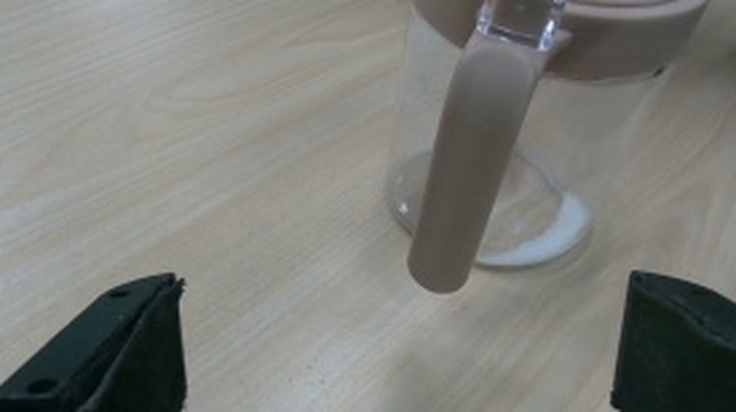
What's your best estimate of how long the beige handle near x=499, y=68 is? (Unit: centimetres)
6.7
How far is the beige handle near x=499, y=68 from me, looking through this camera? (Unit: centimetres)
12.5
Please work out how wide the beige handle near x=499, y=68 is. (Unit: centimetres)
1.7
